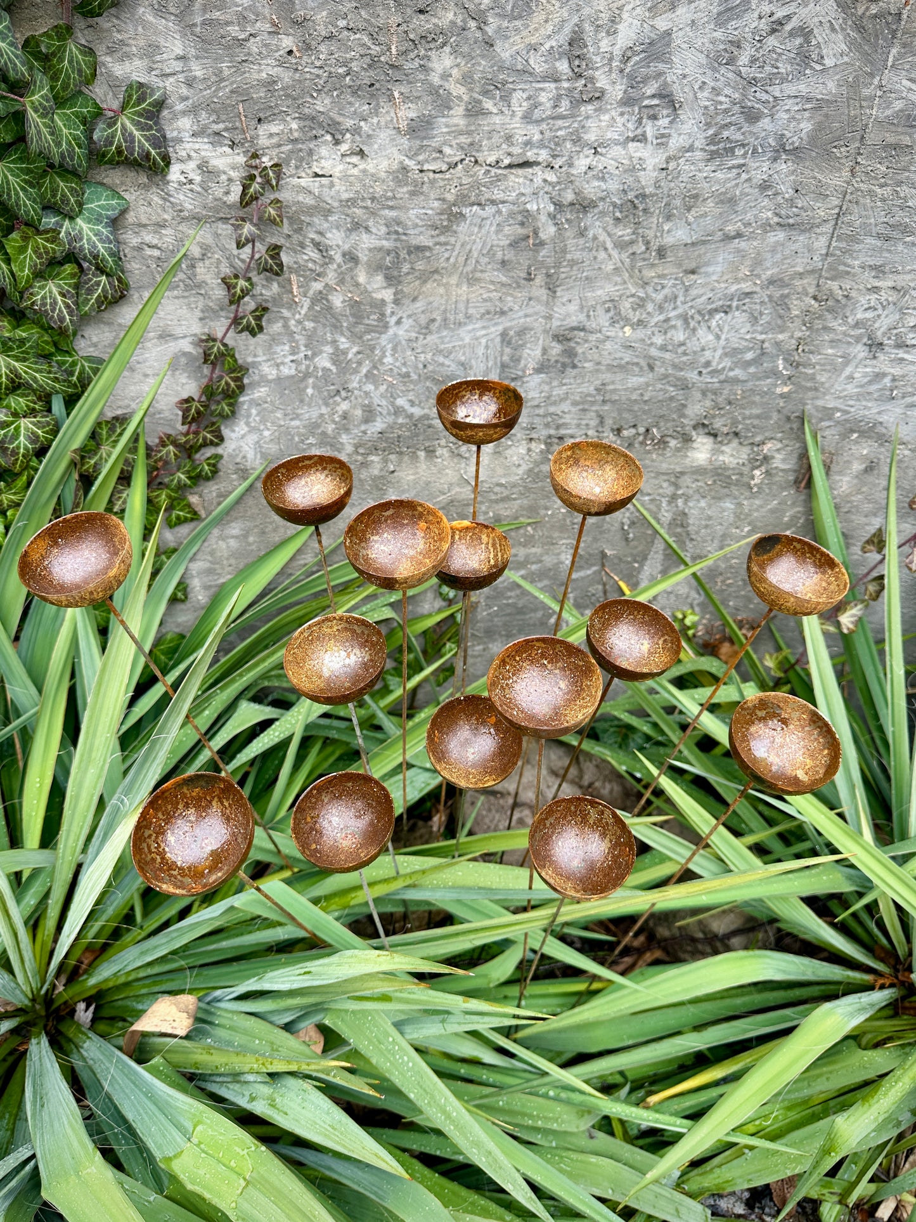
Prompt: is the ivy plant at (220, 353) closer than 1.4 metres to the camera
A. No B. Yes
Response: B.

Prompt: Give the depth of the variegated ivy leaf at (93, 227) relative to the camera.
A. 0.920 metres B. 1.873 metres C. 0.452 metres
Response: A.

